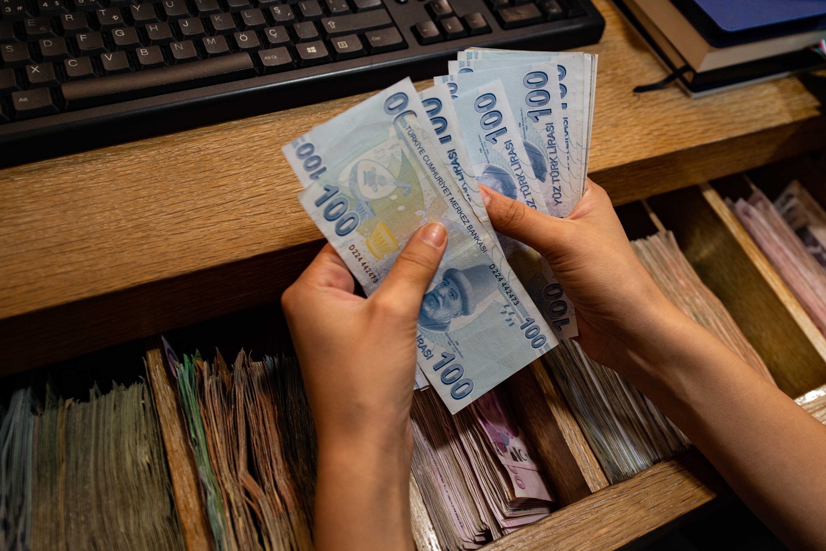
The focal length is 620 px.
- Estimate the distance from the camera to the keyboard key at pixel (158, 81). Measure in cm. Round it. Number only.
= 35
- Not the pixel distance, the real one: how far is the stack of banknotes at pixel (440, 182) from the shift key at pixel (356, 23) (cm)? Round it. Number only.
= 14
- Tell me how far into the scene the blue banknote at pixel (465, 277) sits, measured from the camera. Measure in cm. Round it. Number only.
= 35
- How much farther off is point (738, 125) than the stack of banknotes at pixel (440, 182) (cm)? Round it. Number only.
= 10
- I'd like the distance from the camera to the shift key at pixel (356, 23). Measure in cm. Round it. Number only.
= 39
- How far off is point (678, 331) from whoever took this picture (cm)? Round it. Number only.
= 36
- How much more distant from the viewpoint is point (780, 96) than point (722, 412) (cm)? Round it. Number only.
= 10
